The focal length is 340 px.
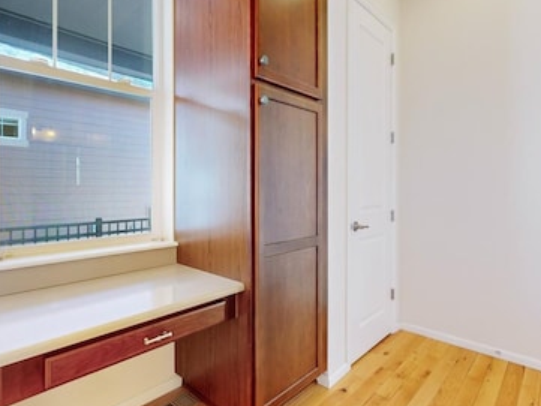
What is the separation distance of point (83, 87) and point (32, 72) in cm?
23

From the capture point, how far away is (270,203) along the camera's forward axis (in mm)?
1626

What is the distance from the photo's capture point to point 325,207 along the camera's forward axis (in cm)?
201

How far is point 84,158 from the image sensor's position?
157 cm

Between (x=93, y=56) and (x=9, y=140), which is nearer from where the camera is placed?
(x=9, y=140)

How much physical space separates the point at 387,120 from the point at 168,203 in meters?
1.80

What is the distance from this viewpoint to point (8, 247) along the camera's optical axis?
4.31 feet

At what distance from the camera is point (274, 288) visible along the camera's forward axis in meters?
1.69

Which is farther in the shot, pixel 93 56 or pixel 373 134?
pixel 373 134

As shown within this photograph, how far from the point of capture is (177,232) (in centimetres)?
189

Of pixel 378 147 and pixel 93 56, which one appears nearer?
pixel 93 56

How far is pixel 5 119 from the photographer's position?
1.29m

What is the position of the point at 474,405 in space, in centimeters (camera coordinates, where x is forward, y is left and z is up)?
(199, -104, -105)

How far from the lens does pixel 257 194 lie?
1548 mm

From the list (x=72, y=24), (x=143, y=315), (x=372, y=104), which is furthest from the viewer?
(x=372, y=104)

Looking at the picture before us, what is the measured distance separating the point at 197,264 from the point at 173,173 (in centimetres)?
54

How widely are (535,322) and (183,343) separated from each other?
2.20 m

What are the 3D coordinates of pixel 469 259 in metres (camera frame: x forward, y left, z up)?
(2.64, -1.37, -0.39)

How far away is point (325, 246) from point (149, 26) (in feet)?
5.34

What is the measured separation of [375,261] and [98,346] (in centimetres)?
201

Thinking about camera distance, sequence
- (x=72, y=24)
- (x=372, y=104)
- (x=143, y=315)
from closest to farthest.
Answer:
(x=143, y=315) < (x=72, y=24) < (x=372, y=104)

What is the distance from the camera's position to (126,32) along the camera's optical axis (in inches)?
68.1

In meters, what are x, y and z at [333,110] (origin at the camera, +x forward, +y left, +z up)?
(2.05, -0.35, 0.55)
